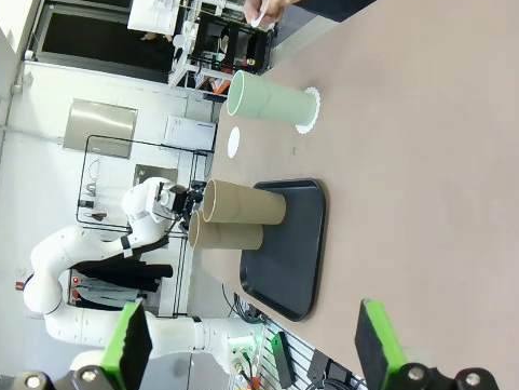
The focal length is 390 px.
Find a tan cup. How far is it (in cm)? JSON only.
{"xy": [228, 201], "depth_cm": 74.0}
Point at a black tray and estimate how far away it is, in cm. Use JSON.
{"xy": [278, 273], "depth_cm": 78.6}
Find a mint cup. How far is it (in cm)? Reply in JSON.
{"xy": [255, 97], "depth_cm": 67.6}
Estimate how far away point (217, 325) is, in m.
1.165
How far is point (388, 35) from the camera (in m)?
0.535
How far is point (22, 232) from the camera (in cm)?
412.2
